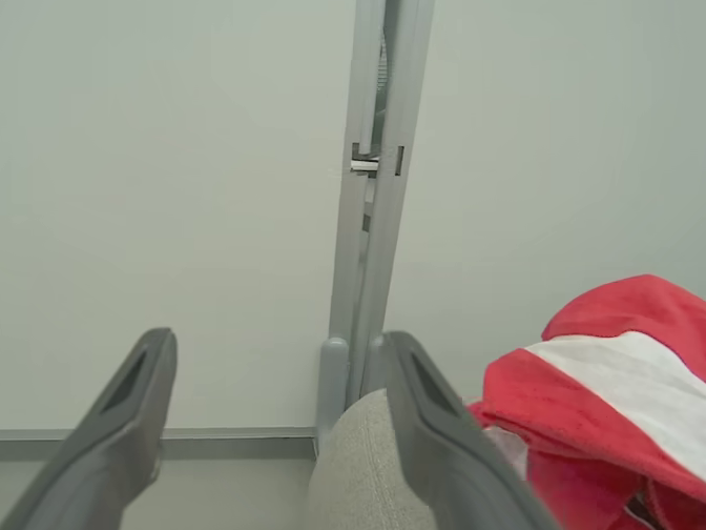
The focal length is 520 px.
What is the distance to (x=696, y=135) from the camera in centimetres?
69.0

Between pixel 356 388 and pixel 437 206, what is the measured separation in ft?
0.890

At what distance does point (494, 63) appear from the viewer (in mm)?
614

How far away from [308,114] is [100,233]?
11.24 inches

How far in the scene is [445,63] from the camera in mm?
604

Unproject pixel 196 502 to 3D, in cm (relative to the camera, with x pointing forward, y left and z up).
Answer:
(67.7, 21.5, -33.4)

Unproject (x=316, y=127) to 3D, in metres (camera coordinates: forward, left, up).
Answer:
(0.602, 0.042, 0.156)

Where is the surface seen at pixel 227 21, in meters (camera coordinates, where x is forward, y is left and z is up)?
(0.542, 0.131, 0.255)

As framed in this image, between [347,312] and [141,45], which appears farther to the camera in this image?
[347,312]

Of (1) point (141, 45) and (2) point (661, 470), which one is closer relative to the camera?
(2) point (661, 470)

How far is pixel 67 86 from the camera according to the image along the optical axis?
526 mm

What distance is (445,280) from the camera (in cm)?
70.3

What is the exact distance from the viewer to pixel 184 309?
0.648 m

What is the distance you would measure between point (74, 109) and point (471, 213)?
1.585ft

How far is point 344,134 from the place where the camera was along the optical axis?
61.2 centimetres

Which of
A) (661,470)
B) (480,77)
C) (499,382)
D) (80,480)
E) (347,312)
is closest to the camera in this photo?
(80,480)

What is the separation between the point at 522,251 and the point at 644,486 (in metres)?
0.469

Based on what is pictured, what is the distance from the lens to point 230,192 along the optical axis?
1.989 feet

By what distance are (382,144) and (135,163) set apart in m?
0.289

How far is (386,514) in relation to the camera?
33.1 cm

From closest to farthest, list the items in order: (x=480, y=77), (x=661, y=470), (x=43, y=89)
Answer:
(x=661, y=470) < (x=43, y=89) < (x=480, y=77)

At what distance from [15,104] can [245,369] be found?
43.2 cm
